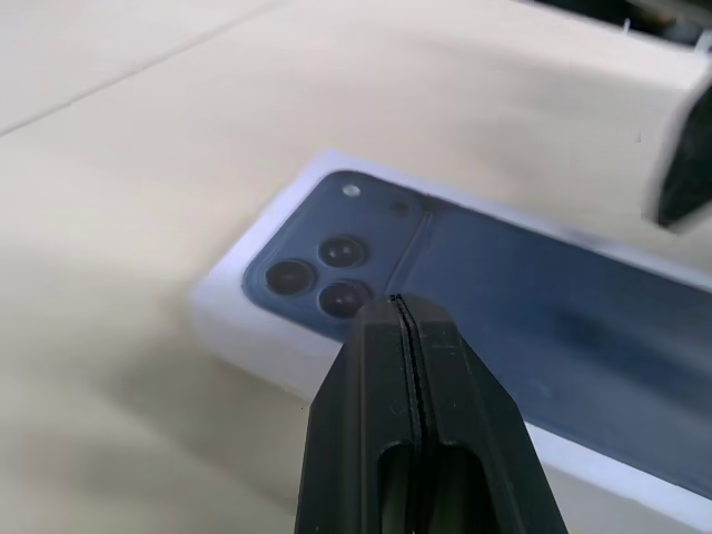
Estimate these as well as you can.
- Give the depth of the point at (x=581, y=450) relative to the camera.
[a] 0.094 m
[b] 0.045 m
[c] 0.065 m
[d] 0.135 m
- a
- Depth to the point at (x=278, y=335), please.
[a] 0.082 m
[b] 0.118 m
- b
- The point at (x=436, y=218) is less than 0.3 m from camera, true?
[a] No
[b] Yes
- b
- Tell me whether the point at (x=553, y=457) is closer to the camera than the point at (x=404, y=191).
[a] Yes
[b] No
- a
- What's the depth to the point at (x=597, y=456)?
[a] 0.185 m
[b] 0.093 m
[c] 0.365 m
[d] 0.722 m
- b
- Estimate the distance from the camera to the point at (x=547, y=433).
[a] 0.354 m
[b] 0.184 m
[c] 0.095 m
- c
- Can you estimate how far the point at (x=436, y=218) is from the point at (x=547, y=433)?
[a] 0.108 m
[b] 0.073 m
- b
